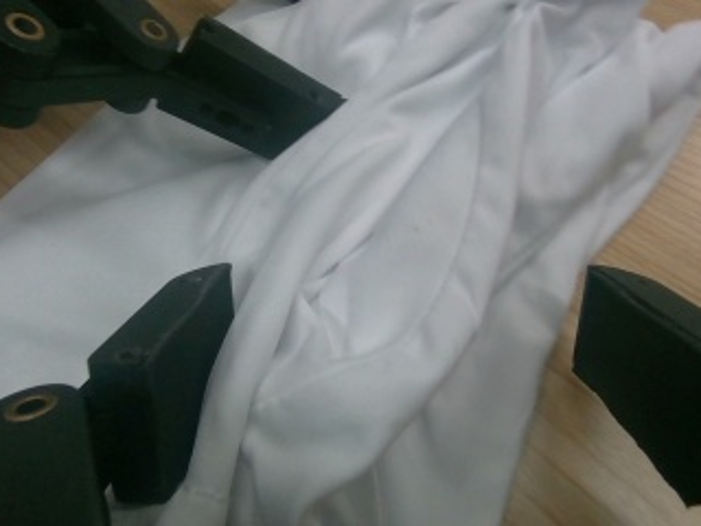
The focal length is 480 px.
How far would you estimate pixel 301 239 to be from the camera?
98mm

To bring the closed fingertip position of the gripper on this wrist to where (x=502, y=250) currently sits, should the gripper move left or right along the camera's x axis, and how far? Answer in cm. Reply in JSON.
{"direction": "right", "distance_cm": 1.8}

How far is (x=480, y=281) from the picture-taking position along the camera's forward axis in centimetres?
9.2

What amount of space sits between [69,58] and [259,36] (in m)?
0.07

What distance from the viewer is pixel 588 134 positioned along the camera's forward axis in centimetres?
10.2

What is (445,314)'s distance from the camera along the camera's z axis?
0.294 ft

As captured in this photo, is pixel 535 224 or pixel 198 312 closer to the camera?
pixel 198 312

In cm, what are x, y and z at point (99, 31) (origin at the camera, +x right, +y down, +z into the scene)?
(-4.5, -4.2, 8.7)

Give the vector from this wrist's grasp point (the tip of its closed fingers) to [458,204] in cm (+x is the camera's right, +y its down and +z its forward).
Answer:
(1.0, -1.8, -1.4)

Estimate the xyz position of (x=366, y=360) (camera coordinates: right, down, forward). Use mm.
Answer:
(3, 18, 86)

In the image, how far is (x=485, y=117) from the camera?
0.351 feet

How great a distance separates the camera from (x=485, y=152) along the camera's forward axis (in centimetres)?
10.2

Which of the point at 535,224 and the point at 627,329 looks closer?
the point at 627,329

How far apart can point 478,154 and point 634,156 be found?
37mm

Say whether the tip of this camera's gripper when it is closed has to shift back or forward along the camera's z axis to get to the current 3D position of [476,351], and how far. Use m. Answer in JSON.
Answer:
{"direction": "back", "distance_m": 0.023}

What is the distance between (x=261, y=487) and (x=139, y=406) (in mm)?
29

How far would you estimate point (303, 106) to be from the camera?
89 mm

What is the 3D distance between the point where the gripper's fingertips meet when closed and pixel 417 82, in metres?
0.06

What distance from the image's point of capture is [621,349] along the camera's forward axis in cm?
7.4

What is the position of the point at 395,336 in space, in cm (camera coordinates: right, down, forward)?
(0.8, 1.4, 8.8)

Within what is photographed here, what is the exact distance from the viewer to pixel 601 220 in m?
0.10

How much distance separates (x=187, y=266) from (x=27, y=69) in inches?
1.75

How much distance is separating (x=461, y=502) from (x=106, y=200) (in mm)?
103

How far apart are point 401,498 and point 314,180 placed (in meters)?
0.06

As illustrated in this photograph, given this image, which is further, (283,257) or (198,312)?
(283,257)
